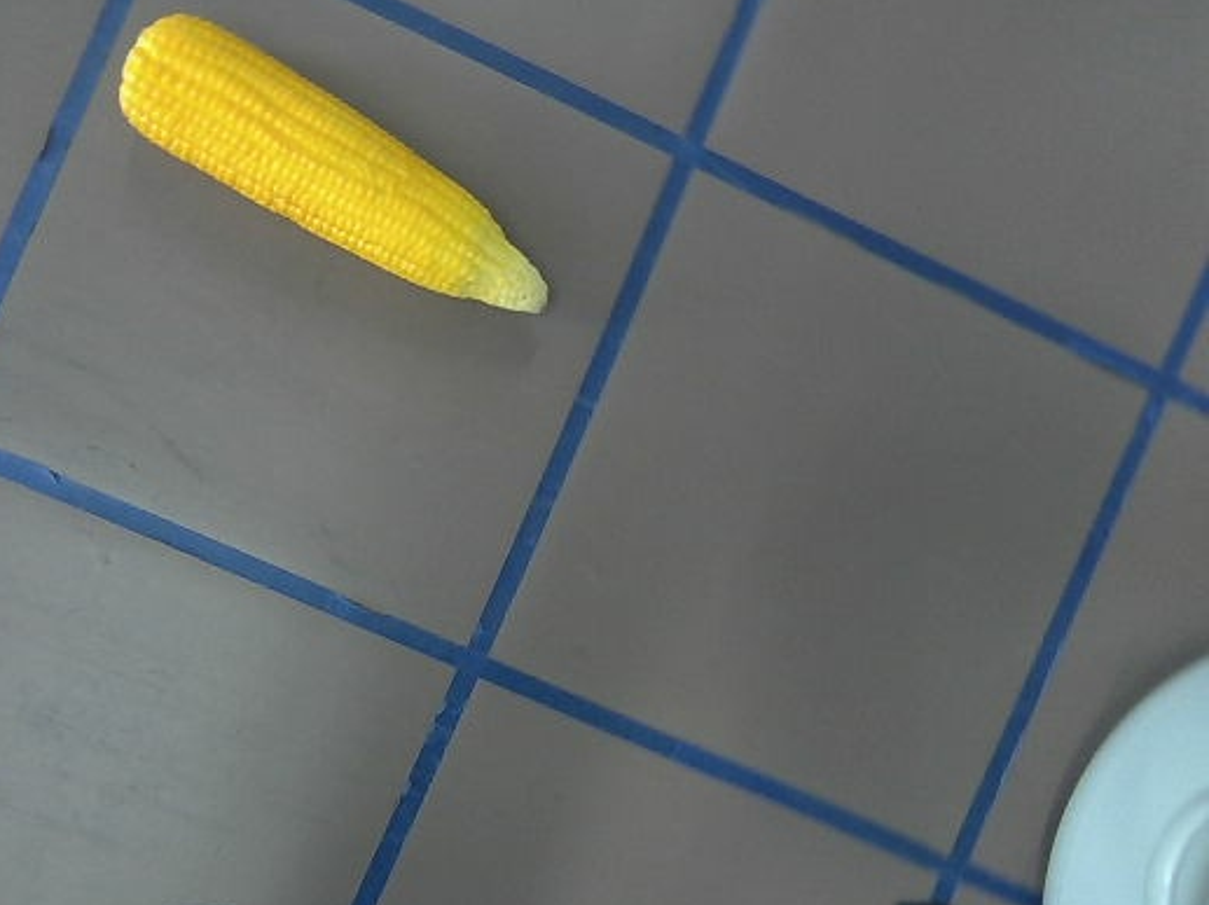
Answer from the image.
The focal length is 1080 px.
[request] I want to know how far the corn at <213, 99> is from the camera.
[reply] about 402 mm
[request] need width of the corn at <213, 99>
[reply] about 49 mm
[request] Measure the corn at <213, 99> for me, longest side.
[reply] about 179 mm
